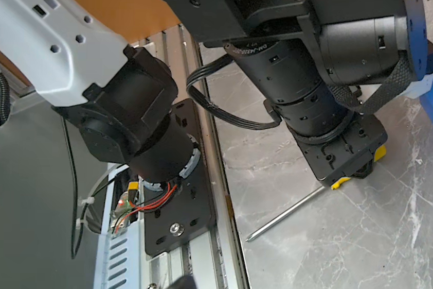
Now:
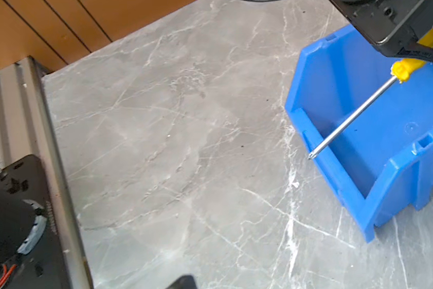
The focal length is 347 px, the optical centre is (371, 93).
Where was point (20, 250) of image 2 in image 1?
[181, 173]
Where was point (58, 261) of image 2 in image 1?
[207, 190]
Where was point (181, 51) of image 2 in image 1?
hidden
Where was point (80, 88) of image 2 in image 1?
hidden
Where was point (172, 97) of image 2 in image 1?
hidden
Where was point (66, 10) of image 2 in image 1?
out of view
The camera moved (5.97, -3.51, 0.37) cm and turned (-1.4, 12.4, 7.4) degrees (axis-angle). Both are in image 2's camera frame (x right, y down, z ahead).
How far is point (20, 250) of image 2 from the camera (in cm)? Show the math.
Match in image 1: (181, 173)
Lens distortion: small, but non-square pixels can throw off triangulation
Depth by eye ≈ 33.5 cm
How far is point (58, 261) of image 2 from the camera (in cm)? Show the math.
Match in image 1: (207, 190)
Lens distortion: small, but non-square pixels can throw off triangulation
Depth by eye ≈ 33.7 cm
